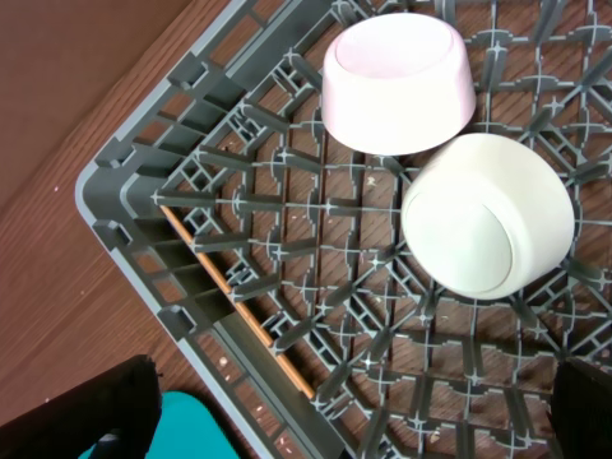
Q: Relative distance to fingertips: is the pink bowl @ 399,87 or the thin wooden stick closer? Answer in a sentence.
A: In the comparison of the pink bowl @ 399,87 and the thin wooden stick, the gripper's nearest is the pink bowl.
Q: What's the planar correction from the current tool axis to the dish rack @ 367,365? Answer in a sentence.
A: In the gripper's own frame, pointing the fingers straight at the dish rack @ 367,365 calls for a shift of 11 mm right and 205 mm down.
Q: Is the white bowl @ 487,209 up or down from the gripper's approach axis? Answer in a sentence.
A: For pointing at the white bowl @ 487,209, the required vertical shift in the gripper's frame is down.
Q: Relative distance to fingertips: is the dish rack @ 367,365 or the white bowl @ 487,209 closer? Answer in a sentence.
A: In the comparison of the dish rack and the white bowl @ 487,209, the gripper's nearest is the white bowl.
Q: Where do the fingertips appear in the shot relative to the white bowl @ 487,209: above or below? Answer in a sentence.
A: The fingertips appear below the white bowl @ 487,209 in the shot.
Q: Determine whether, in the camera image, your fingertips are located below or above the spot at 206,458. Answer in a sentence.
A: The fingertips appear above the spot at 206,458 in the camera image.
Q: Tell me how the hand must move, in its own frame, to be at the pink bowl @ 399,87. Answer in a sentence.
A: The TCP reaches the pink bowl @ 399,87 after a tool-frame translation of 27 mm right, 43 mm up and 206 mm forward.
